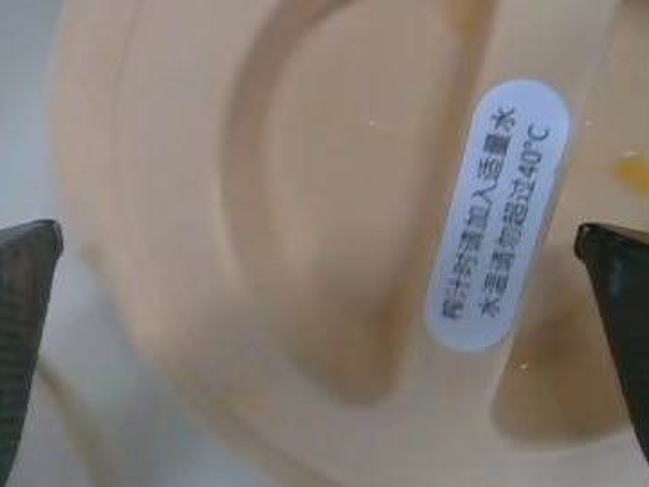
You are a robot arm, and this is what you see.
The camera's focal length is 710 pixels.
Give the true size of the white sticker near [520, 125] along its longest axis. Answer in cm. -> 3.9 centimetres.
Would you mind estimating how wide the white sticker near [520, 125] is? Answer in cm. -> 1.3 centimetres.
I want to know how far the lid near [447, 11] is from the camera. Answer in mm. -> 103 millimetres.
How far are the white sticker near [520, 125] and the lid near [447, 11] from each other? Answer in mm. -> 21 millimetres.
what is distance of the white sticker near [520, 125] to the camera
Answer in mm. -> 95 millimetres.
